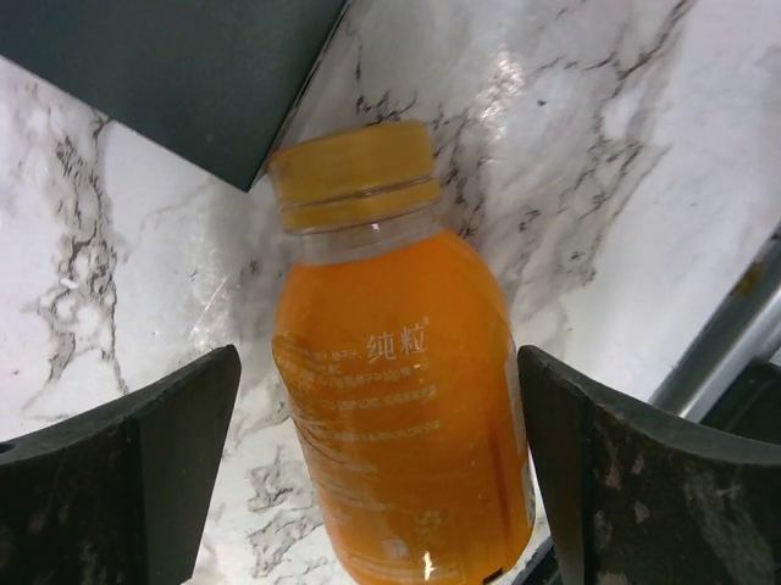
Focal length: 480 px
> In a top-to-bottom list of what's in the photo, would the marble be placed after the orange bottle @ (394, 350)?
no
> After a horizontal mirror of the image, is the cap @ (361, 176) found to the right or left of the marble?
right
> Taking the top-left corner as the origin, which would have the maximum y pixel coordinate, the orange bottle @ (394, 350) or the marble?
the orange bottle
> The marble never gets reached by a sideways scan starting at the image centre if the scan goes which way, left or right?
left
